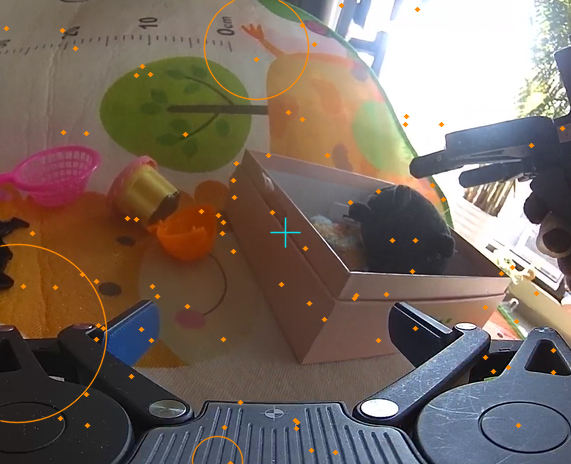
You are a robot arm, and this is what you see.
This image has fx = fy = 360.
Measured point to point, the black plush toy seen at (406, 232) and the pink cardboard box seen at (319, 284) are 105 mm apart.
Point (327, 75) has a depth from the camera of 457 mm.
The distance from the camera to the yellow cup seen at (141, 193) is 260 mm.
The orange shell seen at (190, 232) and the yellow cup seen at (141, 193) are 49 mm apart.
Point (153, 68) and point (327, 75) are 234 mm apart.
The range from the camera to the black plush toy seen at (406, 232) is 270 mm.
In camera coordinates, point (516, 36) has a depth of 1498 mm.
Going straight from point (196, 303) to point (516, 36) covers 2196 mm.
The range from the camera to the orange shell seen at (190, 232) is 260 mm.
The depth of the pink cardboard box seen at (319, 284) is 203 mm.
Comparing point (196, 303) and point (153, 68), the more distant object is point (153, 68).
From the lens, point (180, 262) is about 257 mm away.
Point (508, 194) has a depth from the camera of 1656 mm.
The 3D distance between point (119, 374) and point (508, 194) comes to 2027 mm.
